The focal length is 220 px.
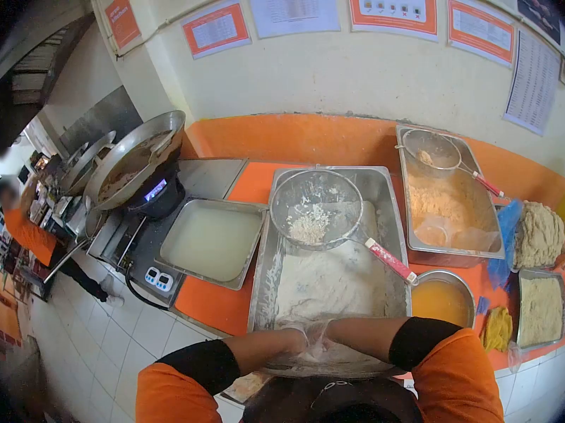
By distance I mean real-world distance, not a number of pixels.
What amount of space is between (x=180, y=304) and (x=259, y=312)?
313mm

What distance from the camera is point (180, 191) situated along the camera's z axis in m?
0.900

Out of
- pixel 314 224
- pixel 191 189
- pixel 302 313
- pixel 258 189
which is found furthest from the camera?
pixel 191 189

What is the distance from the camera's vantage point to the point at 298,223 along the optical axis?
589 mm

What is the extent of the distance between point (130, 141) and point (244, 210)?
0.734m

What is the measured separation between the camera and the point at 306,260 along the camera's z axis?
0.600 m

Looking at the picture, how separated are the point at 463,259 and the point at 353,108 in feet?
2.211

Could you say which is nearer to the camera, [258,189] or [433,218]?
[433,218]

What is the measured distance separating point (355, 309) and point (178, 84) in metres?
1.178

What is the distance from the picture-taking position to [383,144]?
85.5cm

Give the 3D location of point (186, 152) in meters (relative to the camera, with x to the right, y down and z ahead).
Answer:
(-0.542, -0.331, 1.100)

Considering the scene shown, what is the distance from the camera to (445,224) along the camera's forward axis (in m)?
0.511

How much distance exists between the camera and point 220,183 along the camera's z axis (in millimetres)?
908

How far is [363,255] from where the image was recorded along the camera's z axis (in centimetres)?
57.8

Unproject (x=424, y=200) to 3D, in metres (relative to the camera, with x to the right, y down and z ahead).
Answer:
(0.484, -0.038, 0.623)

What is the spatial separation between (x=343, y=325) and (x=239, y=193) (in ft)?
2.005

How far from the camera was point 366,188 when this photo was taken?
63.2cm

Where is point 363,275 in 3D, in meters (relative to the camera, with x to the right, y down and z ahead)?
(0.218, 0.173, 0.540)

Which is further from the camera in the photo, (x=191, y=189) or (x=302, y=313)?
(x=191, y=189)

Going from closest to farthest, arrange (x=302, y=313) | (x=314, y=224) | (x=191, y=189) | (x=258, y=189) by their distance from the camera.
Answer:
1. (x=302, y=313)
2. (x=314, y=224)
3. (x=258, y=189)
4. (x=191, y=189)

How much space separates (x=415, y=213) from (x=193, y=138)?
3.908 feet

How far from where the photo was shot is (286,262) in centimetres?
60.5

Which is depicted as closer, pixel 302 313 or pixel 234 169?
pixel 302 313
